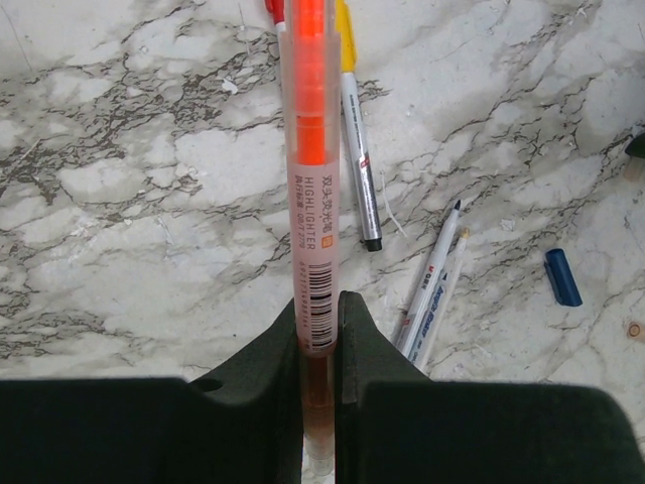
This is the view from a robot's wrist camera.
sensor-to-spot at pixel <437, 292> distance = 267 mm
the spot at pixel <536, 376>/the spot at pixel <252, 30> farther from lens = The spot at pixel <536, 376>
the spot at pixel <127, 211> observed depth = 238 mm
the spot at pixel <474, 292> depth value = 282 mm
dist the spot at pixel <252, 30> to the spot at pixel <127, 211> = 120 mm
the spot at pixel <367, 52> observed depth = 258 mm
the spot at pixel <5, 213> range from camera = 228 mm
